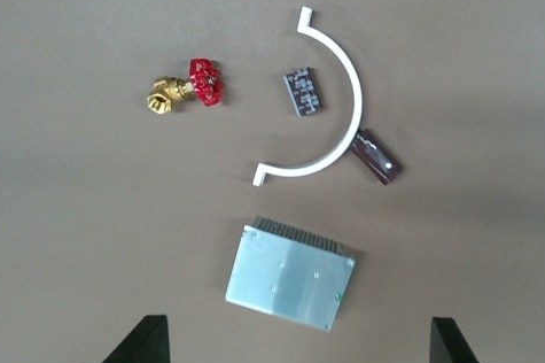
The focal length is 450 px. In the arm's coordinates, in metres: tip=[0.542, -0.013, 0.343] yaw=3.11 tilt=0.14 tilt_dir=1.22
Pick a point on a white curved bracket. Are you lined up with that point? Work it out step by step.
White curved bracket: at (304, 23)
Where the gripper would land: (330, 164)
Offset right in the picture ~ -0.024 m
Offset up in the picture ~ 0.147 m
Picture right, in the arm's axes = (cos(yaw), sin(yaw)) = (cos(3.11), sin(3.11)) = (-1.000, 0.032)
Picture up, in the arm's axes = (-sin(yaw), cos(yaw)) = (-0.032, -1.000)
Move = offset right * picture right + offset up * picture up = -0.024 * (-1.000, 0.032) + 0.147 * (-0.032, -1.000) = (0.019, -0.148) m
Target = tip + move = (0.542, -0.013) + (0.019, -0.148) = (0.561, -0.161) m
Distance to move = sqrt(0.019**2 + (-0.148)**2) = 0.149 m
Lined up (within 0.02 m)? 0.149 >= 0.02, so no
